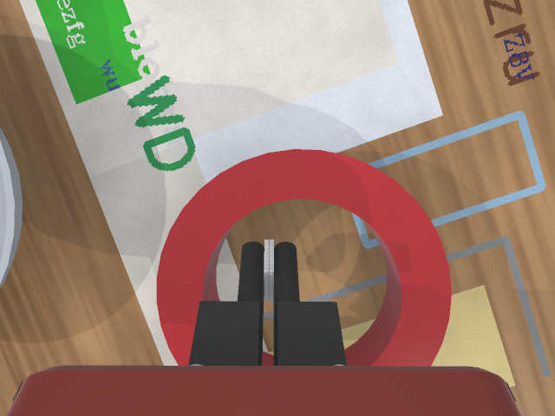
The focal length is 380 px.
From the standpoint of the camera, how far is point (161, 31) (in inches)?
6.31

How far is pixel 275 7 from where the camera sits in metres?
0.157

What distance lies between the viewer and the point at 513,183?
6.27 inches

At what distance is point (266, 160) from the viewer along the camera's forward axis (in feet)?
0.458

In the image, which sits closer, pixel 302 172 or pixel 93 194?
pixel 302 172

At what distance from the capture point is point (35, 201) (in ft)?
0.562

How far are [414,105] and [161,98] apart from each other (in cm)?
10.7

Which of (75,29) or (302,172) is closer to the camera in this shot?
(302,172)

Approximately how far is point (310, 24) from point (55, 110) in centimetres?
11.6

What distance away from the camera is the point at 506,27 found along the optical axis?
15.3 centimetres

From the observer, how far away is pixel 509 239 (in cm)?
16.2

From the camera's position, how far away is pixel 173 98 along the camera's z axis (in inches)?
6.42

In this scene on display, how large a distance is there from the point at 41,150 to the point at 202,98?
0.076 meters

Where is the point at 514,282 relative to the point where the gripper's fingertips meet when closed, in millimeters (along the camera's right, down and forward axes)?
(106, 14, 17)

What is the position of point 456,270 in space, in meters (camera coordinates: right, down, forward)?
(0.078, 0.027, 0.164)

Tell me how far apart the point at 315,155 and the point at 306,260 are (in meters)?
0.051

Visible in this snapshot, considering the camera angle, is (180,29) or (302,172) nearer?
(302,172)

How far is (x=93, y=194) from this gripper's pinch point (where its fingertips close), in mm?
86

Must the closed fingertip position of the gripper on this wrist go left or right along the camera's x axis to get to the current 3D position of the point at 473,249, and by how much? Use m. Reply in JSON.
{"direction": "right", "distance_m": 0.088}

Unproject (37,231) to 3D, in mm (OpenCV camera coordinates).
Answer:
(-110, 11, 173)

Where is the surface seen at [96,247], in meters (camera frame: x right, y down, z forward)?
(-0.082, 0.018, 0.172)

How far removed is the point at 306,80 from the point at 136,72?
73mm

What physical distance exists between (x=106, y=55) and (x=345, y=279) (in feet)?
0.467

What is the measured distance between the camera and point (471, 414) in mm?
78
